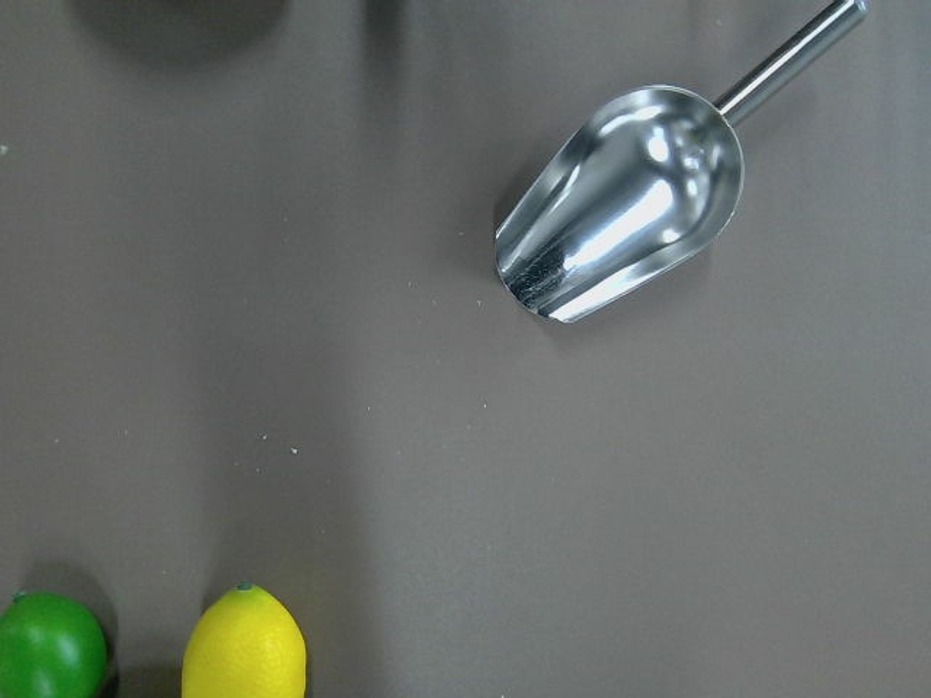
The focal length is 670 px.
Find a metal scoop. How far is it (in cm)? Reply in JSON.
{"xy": [642, 188], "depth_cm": 38.5}
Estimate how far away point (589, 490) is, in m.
0.415
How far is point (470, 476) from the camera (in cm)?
41.2
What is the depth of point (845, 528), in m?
0.422
